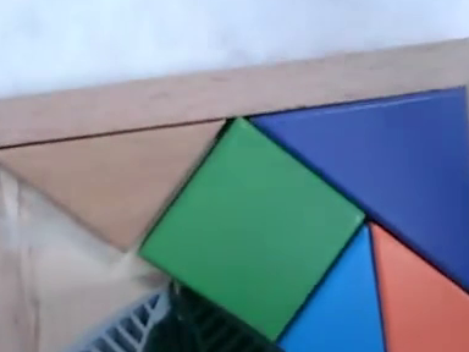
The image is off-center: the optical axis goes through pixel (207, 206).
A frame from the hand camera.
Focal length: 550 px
> How many m is the green square from the camera along each axis? The axes are x right, y down, z forward; give signed x, y, z.
(0.009, 0.004, 0.117)
